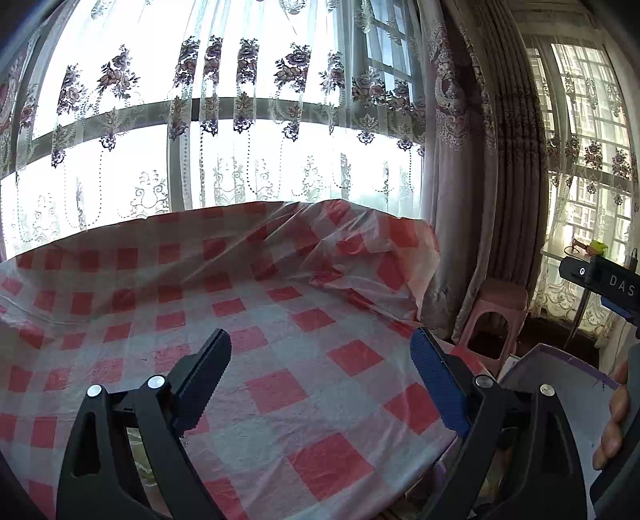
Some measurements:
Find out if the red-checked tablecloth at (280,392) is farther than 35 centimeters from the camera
Nope.

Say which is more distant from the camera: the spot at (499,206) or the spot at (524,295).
The spot at (499,206).

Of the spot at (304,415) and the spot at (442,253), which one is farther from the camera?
The spot at (442,253).

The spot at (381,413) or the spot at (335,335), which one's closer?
The spot at (381,413).

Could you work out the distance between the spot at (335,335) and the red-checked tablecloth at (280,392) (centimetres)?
About 13.3 centimeters.

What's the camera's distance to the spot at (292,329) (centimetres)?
About 36.8 centimeters.

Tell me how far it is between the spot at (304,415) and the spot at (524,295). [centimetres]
About 122.5 centimeters.

